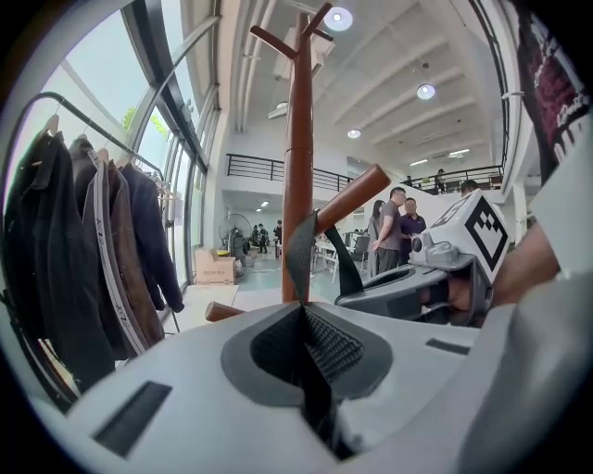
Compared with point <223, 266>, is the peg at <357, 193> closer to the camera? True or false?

true

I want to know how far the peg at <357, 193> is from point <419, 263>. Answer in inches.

5.0 in

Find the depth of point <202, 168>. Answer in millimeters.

2708 mm

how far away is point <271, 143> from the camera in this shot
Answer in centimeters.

451.5 cm

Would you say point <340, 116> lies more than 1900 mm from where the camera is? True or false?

true

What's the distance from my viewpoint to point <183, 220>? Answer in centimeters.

208.2 cm

